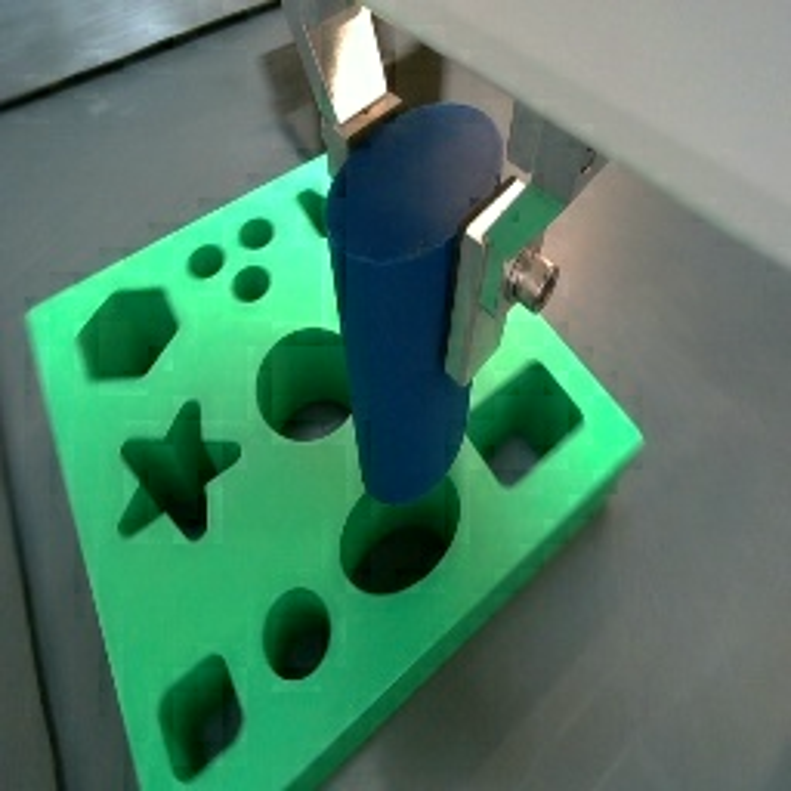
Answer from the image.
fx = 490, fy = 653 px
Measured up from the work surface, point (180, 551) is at 4.9 cm.
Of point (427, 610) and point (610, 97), point (610, 97) is higher.
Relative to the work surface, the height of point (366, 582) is 0.0 cm.
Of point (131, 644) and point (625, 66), point (625, 66) is higher.
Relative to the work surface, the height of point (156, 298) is 4.2 cm.
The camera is 24.0 cm above the work surface.
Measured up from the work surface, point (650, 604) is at 0.0 cm.
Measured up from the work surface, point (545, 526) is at 4.9 cm.
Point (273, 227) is 4.8 cm above the work surface.
